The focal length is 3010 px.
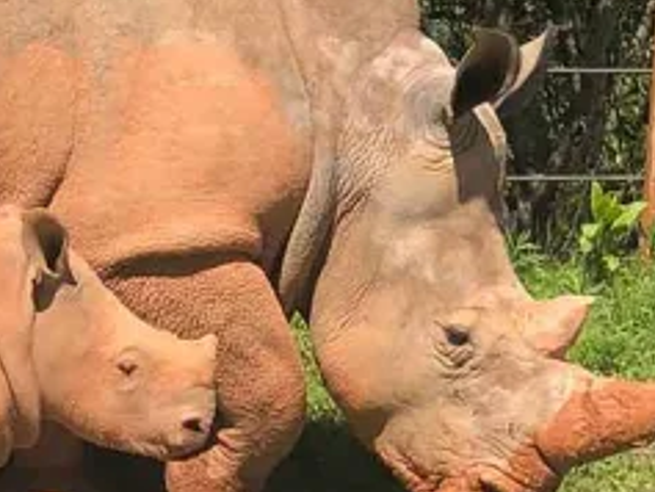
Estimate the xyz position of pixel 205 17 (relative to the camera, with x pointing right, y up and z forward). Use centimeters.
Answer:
(-34, 64, 843)

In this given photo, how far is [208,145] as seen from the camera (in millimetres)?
8255

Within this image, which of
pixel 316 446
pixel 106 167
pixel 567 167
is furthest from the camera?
pixel 567 167

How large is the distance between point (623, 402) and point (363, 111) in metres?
1.13

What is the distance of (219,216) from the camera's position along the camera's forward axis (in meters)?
8.25

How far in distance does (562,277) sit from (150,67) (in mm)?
3102

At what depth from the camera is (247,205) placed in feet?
27.2

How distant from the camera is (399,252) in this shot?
8.57 metres

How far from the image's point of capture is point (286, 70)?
27.8ft

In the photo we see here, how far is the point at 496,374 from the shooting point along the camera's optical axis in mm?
8478

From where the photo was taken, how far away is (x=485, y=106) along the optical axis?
8693 millimetres

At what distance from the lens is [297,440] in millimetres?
9140

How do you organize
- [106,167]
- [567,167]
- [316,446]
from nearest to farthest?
[106,167], [316,446], [567,167]

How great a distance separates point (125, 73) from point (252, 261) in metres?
0.63

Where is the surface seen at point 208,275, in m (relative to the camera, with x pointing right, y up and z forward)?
(-0.33, -0.08, 8.27)

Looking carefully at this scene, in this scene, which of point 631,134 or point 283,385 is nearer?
point 283,385

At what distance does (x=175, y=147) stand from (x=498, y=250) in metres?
1.04

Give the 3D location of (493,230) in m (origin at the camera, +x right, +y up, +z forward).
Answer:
(0.47, 0.04, 8.65)

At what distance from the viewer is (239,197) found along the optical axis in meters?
8.27

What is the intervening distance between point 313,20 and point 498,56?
566 millimetres

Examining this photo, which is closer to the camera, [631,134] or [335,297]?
[335,297]

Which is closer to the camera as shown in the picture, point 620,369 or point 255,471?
point 255,471

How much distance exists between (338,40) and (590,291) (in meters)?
2.56
